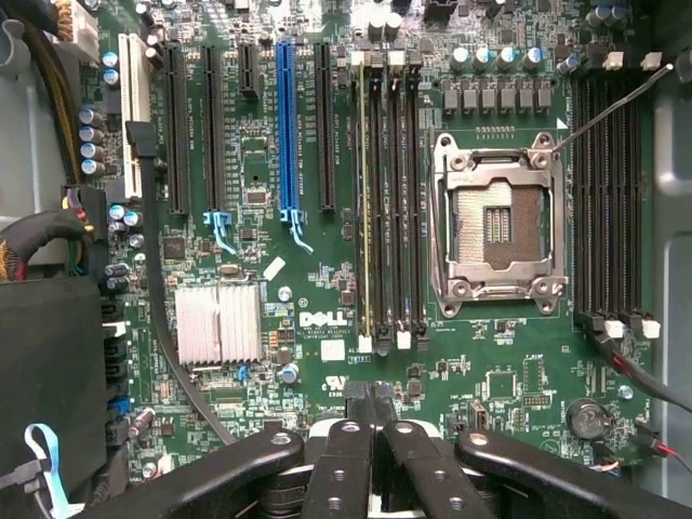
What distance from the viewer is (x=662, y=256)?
238 millimetres

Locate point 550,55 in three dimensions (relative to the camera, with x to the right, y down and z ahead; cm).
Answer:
(11.7, -11.8, 23.9)

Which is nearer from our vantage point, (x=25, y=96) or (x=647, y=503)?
(x=647, y=503)

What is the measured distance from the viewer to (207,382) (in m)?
0.242

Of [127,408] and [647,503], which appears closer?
[647,503]

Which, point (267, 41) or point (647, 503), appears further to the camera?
point (267, 41)

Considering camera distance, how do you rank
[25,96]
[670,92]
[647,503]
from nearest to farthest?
[647,503] → [25,96] → [670,92]

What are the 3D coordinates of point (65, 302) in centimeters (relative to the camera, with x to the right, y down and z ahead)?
(-12.6, 1.7, 19.0)

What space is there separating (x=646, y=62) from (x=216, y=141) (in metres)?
0.233

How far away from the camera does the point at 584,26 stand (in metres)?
0.239

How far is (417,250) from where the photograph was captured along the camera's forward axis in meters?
0.239

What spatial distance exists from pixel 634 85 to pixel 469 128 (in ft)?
0.313

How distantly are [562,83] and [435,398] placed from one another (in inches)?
7.62

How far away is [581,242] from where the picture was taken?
9.39 inches

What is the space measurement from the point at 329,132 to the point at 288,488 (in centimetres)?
18.6

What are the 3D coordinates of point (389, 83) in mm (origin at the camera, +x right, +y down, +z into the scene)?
(24, -98, 230)

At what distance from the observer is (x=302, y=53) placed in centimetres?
23.7

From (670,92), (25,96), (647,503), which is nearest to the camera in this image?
(647,503)

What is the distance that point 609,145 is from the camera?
240 mm

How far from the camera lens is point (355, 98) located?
0.234 meters

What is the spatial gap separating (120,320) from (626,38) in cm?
32.9

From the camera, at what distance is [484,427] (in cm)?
24.2

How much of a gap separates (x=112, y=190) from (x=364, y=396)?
18.4 centimetres
